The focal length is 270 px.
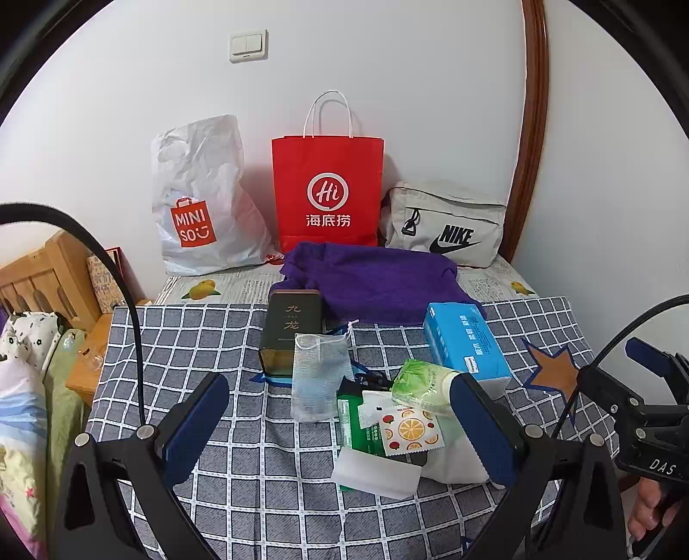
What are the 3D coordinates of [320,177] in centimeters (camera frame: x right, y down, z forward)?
(-3.9, -25.0, 50.2)

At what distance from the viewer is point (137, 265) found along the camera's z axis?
670 millimetres

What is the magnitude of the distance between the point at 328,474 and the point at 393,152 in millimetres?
685

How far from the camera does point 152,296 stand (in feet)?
2.464

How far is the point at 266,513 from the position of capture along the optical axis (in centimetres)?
20.0

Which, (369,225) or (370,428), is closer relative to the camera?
(370,428)

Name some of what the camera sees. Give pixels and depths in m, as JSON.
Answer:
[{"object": "red paper bag", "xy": [327, 189], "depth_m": 0.517}, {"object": "white sponge", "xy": [375, 472], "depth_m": 0.203}, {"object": "white Miniso bag", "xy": [203, 201], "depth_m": 0.418}, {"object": "dark tea tin", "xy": [291, 331], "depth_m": 0.336}, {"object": "checked cloth", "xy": [240, 486], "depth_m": 0.220}, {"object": "green tissue pack", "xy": [419, 385], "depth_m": 0.266}]

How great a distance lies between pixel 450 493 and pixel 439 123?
2.529 ft

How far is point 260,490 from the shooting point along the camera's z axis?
219 mm

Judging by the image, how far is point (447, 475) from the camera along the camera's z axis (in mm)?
227

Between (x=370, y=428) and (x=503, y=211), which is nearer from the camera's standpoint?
(x=370, y=428)

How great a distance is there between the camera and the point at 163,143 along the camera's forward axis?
0.332m

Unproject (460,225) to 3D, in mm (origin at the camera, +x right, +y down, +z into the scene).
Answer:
(287, -174, 568)

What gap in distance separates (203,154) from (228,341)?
330 millimetres

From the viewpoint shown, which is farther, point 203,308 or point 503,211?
point 503,211

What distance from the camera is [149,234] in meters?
0.621

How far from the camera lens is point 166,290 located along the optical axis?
49.4 cm

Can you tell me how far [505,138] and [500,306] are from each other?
54.0 centimetres
